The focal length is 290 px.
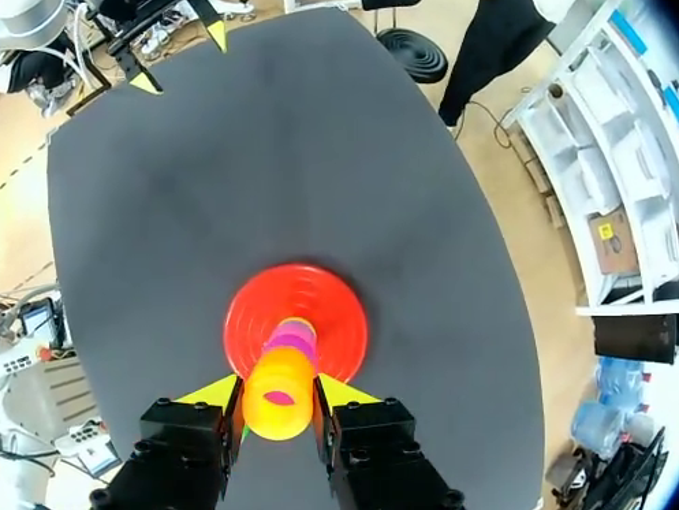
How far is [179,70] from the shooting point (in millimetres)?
383

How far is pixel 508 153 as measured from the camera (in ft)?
4.22

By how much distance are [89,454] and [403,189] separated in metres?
1.28

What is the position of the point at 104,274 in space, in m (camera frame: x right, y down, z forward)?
(-0.337, 0.023, 0.317)

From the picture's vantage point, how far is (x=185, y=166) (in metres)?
0.36

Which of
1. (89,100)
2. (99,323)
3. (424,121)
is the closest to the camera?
(99,323)

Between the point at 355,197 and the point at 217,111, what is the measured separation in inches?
9.76

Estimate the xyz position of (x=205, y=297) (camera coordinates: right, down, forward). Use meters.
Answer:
(-0.167, 0.053, 0.332)

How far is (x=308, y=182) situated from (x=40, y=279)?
1.69 metres

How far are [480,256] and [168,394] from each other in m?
0.47

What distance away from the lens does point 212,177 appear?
14.09 inches

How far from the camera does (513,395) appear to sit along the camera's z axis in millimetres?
355

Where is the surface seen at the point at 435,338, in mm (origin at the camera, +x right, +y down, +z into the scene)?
(129, 106, 356)

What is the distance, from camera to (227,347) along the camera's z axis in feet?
0.99

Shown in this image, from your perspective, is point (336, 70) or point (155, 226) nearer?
point (155, 226)

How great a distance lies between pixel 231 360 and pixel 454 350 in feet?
0.94

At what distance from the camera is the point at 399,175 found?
38.7cm

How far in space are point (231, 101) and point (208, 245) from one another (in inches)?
9.09

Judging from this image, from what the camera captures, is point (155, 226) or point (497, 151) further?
point (497, 151)

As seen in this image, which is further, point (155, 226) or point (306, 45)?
point (306, 45)

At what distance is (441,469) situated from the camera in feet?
1.07

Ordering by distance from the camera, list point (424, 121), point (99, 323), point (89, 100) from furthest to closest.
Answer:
1. point (89, 100)
2. point (424, 121)
3. point (99, 323)

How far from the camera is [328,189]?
37.2 cm
